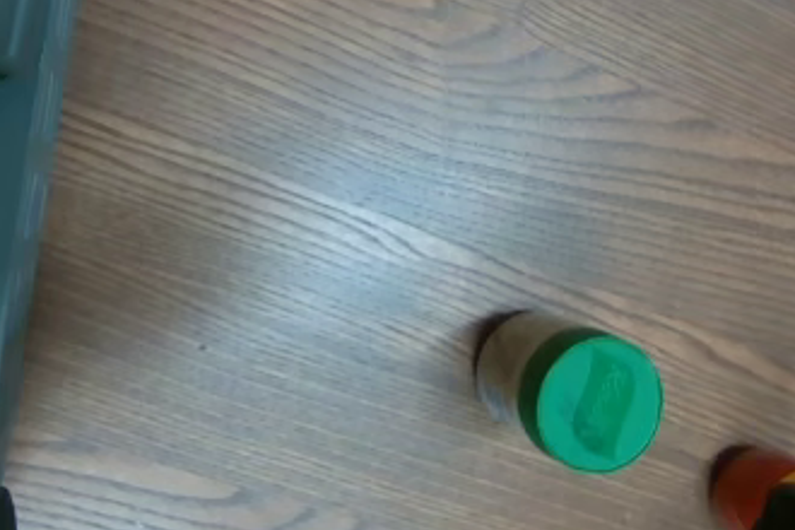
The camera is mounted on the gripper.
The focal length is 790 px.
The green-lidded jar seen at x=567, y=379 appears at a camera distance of 36.0 centimeters.
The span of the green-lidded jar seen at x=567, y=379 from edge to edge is 5.9 centimeters.
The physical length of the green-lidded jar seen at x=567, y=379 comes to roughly 9.8 centimeters.
